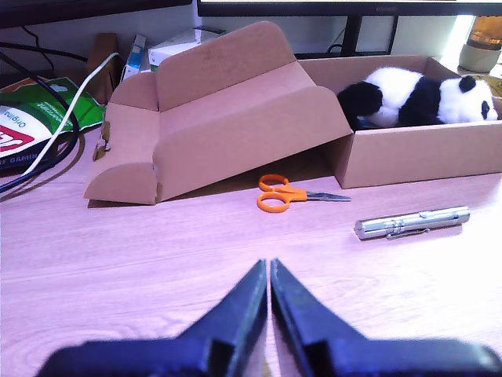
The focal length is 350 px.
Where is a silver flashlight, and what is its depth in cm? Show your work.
Pixel: (411, 222)
Edge pixels: (355, 232), (469, 215)
Size in the image = sqrt((469 - 355)**2 + (232 - 215)**2) = 115 px
Real size ~ 11.0 cm
Depth = focal length * real size / size in the image = 350 * 11.0 / 115 = 33.5 cm
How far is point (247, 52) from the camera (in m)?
0.462
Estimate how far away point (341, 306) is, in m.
0.268
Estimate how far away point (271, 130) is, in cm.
32.6
